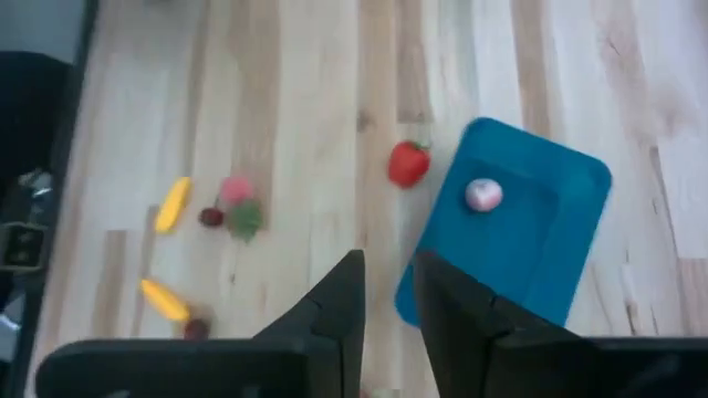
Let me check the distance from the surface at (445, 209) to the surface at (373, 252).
8.4 centimetres
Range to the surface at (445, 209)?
35.8 centimetres
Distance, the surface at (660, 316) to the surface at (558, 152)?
17.7 centimetres
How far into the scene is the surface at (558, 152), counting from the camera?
33.2 centimetres
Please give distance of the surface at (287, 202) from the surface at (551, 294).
27.1 centimetres
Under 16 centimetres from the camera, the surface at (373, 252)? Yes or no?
No
